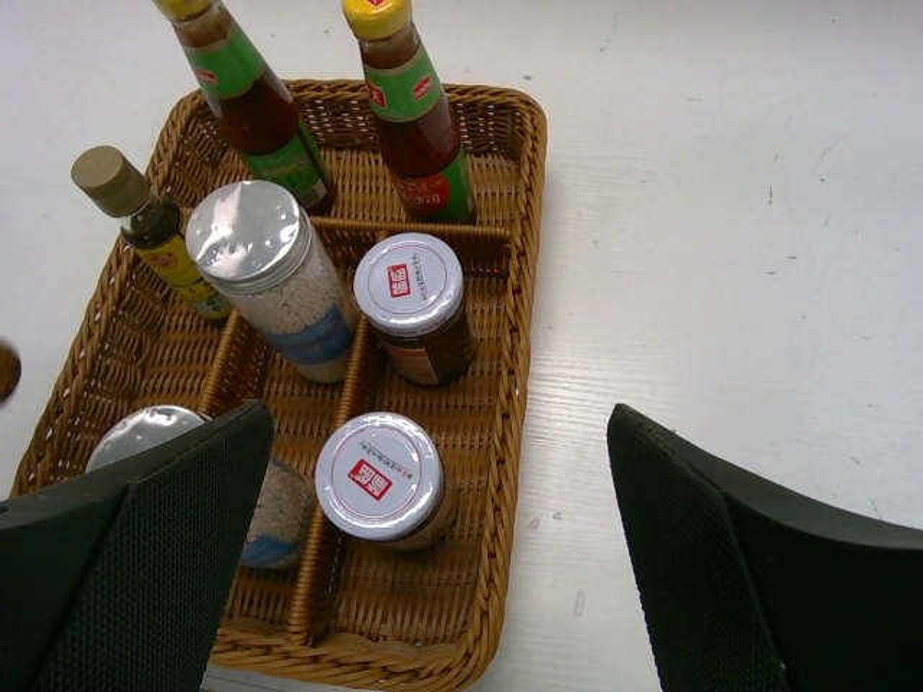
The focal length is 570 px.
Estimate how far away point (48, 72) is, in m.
0.56
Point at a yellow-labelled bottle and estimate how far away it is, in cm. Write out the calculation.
Location: (149, 216)
Endpoints: (135, 251), (179, 212)
Span in the image = sqrt((179 - 135)^2 + (251 - 212)^2) = 59 px
Real span ≈ 3.5 cm
Distance from the camera = focal length * real span / span in the image = 570 * 3.5 / 59 = 33.8 cm
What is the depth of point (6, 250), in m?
0.48
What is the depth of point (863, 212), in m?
0.42
